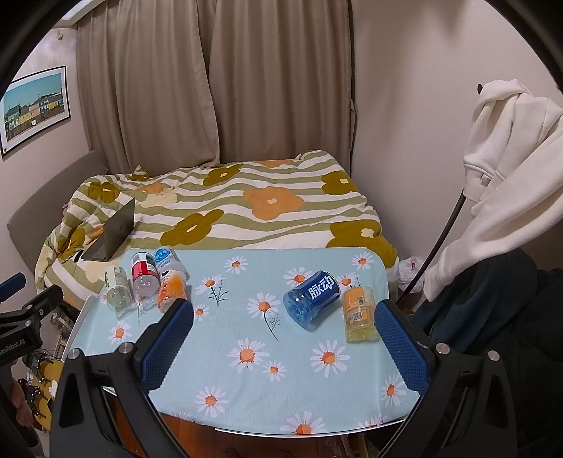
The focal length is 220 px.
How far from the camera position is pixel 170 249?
453 millimetres

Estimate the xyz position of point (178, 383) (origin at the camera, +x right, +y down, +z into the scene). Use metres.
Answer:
(-0.174, 0.238, 0.271)

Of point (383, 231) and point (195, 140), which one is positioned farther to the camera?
point (195, 140)

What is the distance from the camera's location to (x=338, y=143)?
1.482 m

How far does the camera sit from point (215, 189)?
1.154 metres

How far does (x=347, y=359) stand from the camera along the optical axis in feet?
1.008

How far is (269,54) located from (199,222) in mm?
1203

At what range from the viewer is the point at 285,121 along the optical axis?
1420mm

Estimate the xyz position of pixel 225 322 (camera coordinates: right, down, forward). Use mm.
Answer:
(-106, 152, 372)

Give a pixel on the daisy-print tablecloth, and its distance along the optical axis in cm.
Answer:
[246, 317], 38.0 cm

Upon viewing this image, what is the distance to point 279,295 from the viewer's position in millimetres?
416

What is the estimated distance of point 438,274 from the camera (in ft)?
0.767

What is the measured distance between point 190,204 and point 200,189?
0.165 metres

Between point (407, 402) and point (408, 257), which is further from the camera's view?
point (408, 257)

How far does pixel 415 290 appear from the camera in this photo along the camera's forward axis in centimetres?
72.2

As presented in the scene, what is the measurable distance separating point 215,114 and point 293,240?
3.830 feet

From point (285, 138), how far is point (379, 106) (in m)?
0.768

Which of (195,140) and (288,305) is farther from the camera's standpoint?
(195,140)
